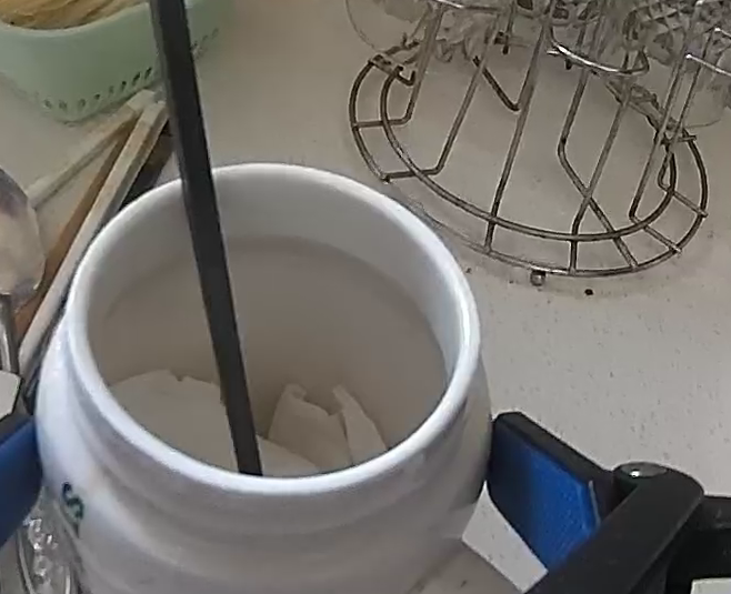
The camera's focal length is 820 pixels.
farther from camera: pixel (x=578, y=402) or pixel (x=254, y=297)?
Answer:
pixel (x=578, y=402)
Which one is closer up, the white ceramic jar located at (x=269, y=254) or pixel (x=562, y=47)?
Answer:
the white ceramic jar located at (x=269, y=254)
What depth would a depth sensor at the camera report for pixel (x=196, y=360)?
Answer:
~143 mm
